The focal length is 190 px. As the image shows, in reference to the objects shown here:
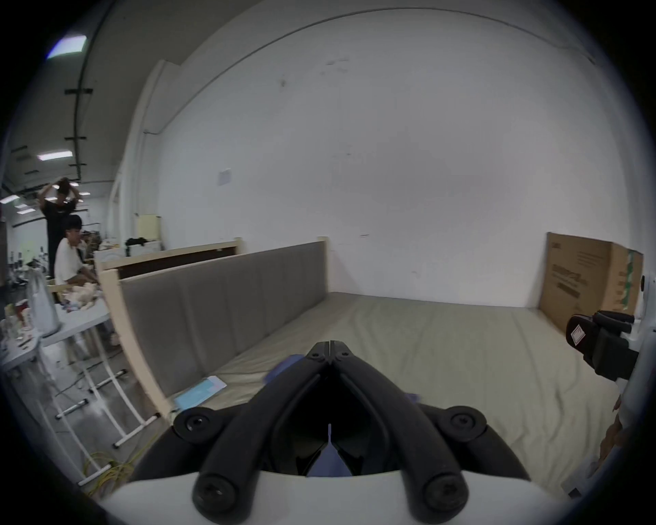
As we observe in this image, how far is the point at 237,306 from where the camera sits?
2.062 ft

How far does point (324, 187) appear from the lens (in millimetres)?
1276

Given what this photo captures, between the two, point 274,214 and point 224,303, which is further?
point 274,214

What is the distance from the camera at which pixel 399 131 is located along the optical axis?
3.255 feet

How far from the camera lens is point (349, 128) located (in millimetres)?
1115

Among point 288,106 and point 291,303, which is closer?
point 291,303

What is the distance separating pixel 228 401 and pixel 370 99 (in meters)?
1.718

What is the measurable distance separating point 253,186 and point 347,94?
1.079 m

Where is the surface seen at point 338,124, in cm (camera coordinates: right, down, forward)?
(6.8, -97.4, 113.9)

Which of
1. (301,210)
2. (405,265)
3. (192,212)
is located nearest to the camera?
(405,265)

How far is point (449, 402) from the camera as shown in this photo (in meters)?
0.369

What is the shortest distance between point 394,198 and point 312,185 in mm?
579

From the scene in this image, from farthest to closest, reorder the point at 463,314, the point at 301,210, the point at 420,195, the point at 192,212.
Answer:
the point at 192,212 > the point at 301,210 > the point at 420,195 > the point at 463,314

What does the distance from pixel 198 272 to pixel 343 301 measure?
2.806 feet

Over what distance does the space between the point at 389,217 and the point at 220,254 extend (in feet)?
4.410

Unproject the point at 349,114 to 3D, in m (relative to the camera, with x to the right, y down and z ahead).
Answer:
(0.146, -1.038, 1.090)

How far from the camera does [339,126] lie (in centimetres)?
113.9

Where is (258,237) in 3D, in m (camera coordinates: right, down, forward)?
(-0.607, -0.223, 1.603)

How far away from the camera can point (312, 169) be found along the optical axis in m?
1.287

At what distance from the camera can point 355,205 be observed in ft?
3.986

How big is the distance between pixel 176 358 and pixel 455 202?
4.734ft

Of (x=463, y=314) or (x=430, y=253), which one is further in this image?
(x=430, y=253)

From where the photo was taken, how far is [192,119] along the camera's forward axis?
1.862 metres
